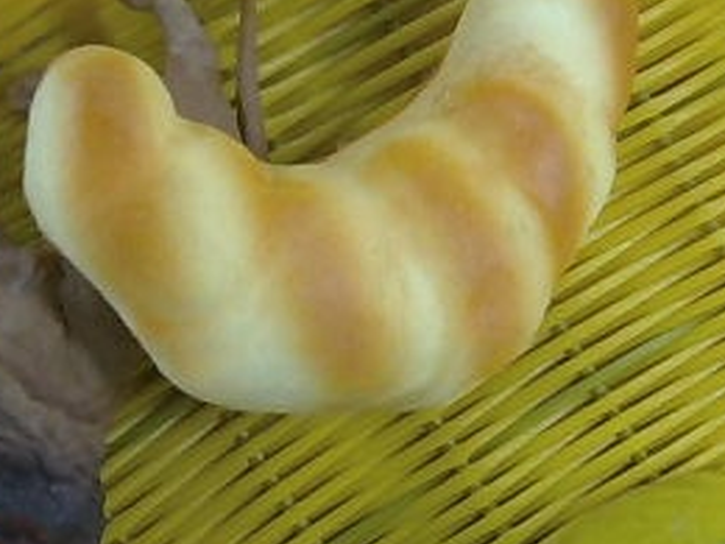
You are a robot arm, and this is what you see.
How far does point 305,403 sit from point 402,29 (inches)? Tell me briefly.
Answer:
Somewhere around 3.6 in.
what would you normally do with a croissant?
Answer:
eat it, often for breakfast or a snack
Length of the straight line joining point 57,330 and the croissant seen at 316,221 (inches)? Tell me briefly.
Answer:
About 2.0 in, straight-line.
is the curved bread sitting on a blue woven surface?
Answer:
no, the woven surface is yellow-green
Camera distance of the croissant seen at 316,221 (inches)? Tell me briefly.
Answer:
Somewhere near 8.7 in.
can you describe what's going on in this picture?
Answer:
a curved, golden-brown and cream croissant lies on a woven yellow-green surface. there are some brownish, twig-like things behind it and a rough greyish-brown thing at the lower left. a bit of something bright yellow-green shows in the bottom right corner.
